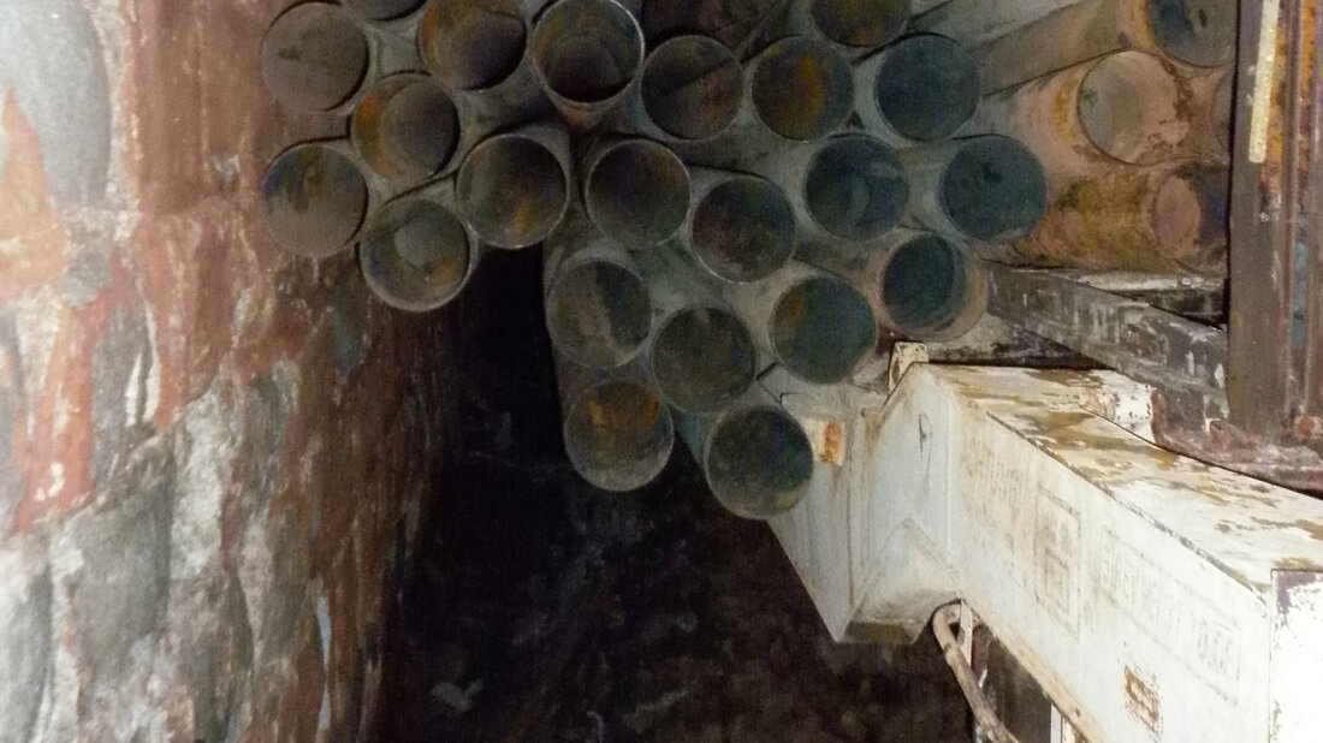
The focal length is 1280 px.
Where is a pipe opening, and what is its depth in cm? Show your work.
Position in the image: (314, 200)
Opposite edges: (302, 144), (326, 255)
Size in the image = √((326 − 302)² + (255 − 144)²) = 114 px
Real size ≈ 17.0 cm
Distance = focal length × real size / size in the image = 1280 × 17.0 / 114 = 190.9 cm
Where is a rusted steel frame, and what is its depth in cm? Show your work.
Position in the image: (1115, 333)
Opposite edges: (989, 280), (1224, 379)
Size in the image = √((1224 − 989)² + (379 − 280)²) = 255 px
Real size ≈ 33.4 cm
Distance = focal length × real size / size in the image = 1280 × 33.4 / 255 = 167.7 cm
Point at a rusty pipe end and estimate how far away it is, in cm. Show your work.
Position in the image: (415, 254)
Opposite edges: (365, 230), (468, 278)
Size in the image = √((468 − 365)² + (278 − 230)²) = 114 px
Real size ≈ 17.6 cm
Distance = focal length × real size / size in the image = 1280 × 17.6 / 114 = 197.6 cm
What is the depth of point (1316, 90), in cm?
131.7
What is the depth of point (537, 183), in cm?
193.3
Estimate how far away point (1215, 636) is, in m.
1.239
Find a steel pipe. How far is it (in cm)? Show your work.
Position in the image: (1093, 116)
Opposite edges: (966, 131), (1193, 107)
Size in the image = √((1193 − 966)² + (131 − 107)²) = 228 px
Real size ≈ 32.3 cm
Distance = focal length × real size / size in the image = 1280 × 32.3 / 228 = 181.3 cm
